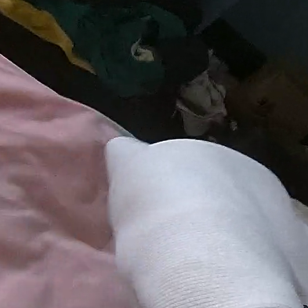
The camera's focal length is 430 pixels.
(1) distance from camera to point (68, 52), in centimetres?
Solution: 98.9cm.
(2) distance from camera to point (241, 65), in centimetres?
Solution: 165.8cm.
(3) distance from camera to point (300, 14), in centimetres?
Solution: 165.3cm.
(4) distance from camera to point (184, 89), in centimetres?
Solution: 121.6cm.
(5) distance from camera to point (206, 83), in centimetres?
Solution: 131.2cm.
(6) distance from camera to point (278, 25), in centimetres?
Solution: 167.6cm.
